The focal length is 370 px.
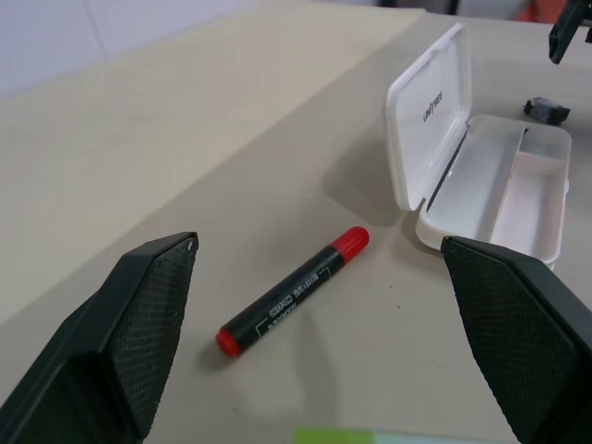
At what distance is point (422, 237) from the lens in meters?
0.241

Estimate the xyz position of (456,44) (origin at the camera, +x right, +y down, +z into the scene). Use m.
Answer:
(0.129, -0.144, 0.291)

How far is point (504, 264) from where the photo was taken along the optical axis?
0.075m

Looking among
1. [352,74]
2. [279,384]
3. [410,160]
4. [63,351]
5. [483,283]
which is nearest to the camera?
[63,351]

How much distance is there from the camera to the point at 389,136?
0.224 meters

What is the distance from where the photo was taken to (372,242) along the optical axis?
24.8 cm

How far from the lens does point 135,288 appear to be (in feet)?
0.217

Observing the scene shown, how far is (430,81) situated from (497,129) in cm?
13.1

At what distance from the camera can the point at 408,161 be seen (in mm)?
238

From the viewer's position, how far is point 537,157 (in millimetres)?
287

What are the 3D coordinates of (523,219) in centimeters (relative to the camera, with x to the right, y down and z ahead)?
(15.7, -0.2, 24.9)

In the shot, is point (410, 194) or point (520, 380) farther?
point (410, 194)

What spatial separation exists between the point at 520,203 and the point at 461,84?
0.121 m

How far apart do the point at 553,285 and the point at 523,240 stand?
7.58 inches

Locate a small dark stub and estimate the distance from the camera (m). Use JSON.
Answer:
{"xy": [546, 110], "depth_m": 0.353}

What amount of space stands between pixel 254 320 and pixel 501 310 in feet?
0.457

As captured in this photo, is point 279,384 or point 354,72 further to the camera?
point 354,72

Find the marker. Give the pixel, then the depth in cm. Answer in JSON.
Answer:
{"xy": [294, 290], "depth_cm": 20.7}

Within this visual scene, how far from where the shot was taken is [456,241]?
0.098 m
